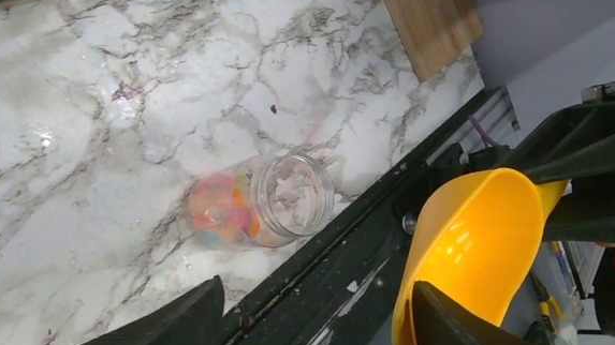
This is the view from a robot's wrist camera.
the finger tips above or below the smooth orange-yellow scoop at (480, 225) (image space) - below
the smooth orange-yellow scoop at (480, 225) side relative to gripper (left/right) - right
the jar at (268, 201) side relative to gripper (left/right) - left
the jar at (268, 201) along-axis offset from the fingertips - 12.6 cm
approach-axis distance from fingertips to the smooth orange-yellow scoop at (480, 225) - 5.4 cm
